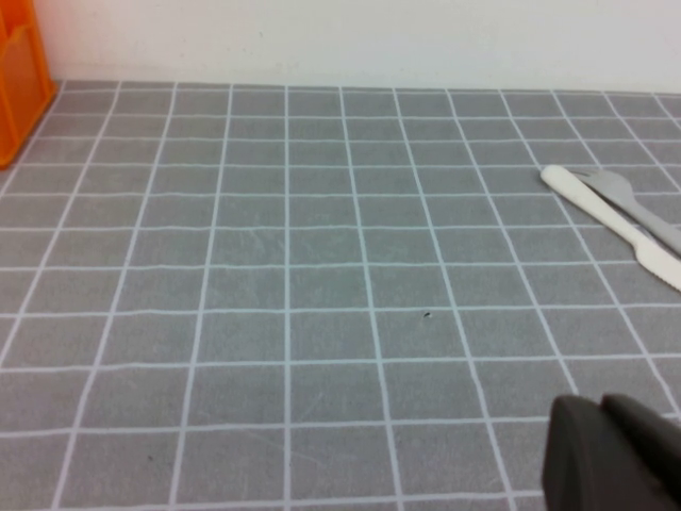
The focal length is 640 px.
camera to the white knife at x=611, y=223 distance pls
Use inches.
19.6 inches
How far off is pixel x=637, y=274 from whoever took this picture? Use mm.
460 millimetres
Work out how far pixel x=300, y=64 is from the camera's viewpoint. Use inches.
25.1 inches
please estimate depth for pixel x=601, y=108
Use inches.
25.5 inches
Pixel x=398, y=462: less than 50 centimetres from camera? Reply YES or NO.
YES
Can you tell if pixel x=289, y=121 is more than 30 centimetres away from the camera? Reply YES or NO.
YES
